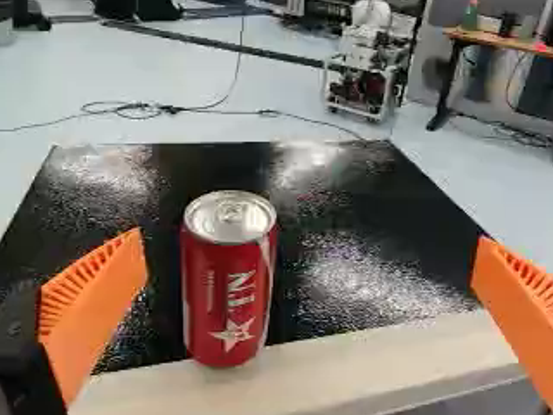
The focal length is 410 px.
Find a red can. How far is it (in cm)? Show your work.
Location: (230, 225)
Endpoints: (182, 278), (272, 278)
Apparent size = 272 - 182 = 90 px
Real size ≈ 6.1 cm
Distance = focal length * real size / apparent size = 410 * 6.1 / 90 = 27.8 cm
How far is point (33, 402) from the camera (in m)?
0.109
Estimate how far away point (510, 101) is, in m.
3.366
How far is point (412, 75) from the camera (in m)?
3.602
